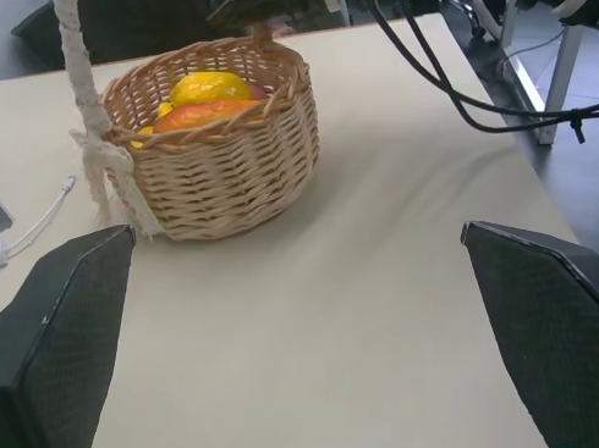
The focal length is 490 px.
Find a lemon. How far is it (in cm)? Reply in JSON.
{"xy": [199, 87], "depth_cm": 43.7}
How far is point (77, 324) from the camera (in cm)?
7.2
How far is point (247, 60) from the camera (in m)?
0.481
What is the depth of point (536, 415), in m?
0.079
